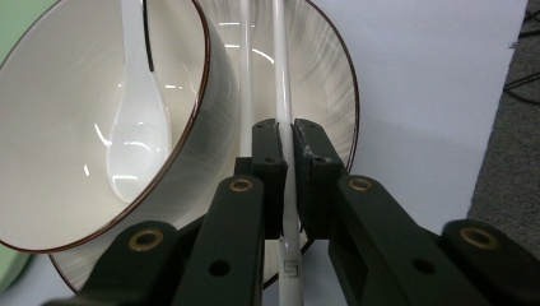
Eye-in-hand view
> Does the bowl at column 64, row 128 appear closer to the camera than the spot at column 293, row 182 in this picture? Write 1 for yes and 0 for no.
0
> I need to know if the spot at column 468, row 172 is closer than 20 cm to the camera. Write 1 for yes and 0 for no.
1
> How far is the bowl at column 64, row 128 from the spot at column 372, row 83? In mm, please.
161 mm.
